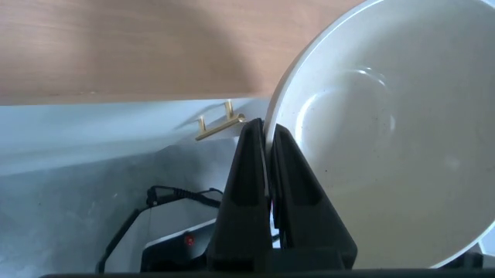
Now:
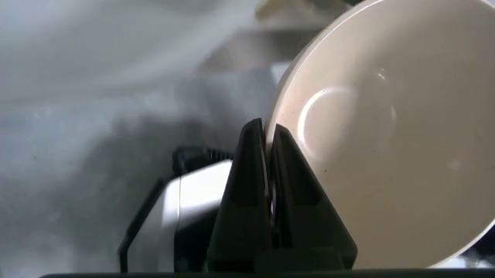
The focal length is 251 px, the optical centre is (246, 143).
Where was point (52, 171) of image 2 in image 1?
[49, 202]
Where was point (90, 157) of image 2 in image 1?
[81, 192]
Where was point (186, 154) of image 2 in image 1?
[158, 193]
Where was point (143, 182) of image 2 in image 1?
[120, 215]
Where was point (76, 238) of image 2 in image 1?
[58, 260]
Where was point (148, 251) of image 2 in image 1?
[121, 263]
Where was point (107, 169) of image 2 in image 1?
[93, 203]
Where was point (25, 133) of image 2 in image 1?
[35, 172]
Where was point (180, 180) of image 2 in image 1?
[151, 210]
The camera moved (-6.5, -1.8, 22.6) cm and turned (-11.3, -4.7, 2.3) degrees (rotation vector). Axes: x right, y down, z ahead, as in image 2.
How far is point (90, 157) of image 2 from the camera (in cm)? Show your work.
Same point in image 1: (81, 192)
Lens distortion: small
With the camera's turn undone = (81, 192) rotated by (11.3, 4.7, -2.3) degrees = (113, 146)
Disparity in x = 113 - 90 = 23 px
Pixels from centre = 113 - 246 = -133 px
Depth = (focal length * move right - pixels from centre * move ahead) / disparity = (251 * (-6.5) - (-133) * 22.6) / 23 = (-1631.5 - (-3005.8)) / 23 = 1374.3 / 23 = 59.8 cm
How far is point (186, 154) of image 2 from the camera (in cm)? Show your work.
Same point in image 1: (158, 193)
Lens distortion: small
With the camera's turn undone = (158, 193) rotated by (11.3, 4.7, -2.3) degrees = (183, 145)
Disparity in y = 145 - 154 = -9 px, too small to triangulate
Depth: about 52.9 cm
